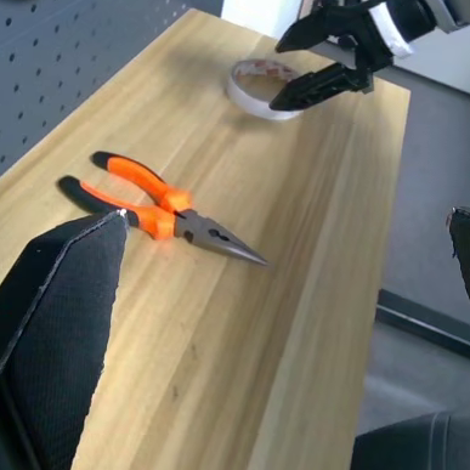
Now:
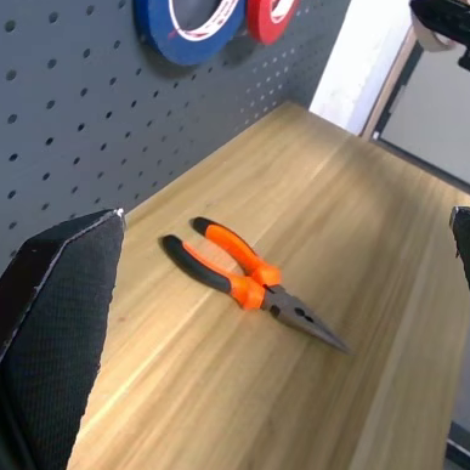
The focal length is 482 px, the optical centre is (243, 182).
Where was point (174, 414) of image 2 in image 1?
hidden
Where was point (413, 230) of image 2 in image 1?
[333, 127]
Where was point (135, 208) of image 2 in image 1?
[27, 152]
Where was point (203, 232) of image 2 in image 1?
[105, 167]
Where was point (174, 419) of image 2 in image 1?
hidden
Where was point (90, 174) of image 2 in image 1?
out of view
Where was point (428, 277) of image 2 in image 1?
[349, 173]
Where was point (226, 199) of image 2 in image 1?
[129, 127]
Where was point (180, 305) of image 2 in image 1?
hidden
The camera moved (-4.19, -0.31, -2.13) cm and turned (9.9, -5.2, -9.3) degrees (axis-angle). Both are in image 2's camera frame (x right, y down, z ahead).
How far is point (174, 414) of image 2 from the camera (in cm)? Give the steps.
Match in image 1: hidden, so can't triangulate
Depth ≈ 28.1 cm
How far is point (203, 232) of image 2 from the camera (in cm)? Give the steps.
Match in image 1: (105, 167)
Lens distortion: small
Without the rotation = (105, 167) rotated by (-9.9, 5.2, 9.3) degrees = (148, 231)
Parallax in x = 148 - 203 = -55 px
Pixels from centre = 148 - 243 = -95 px
Depth = (focal length * move right - pixels from centre * move ahead) / parallax = (482 * (-4.19) - (-95) * (-2.13)) / (-55) = (-2019.58 - 202.35) / (-55) = -2221.93 / (-55) = 40.4 cm
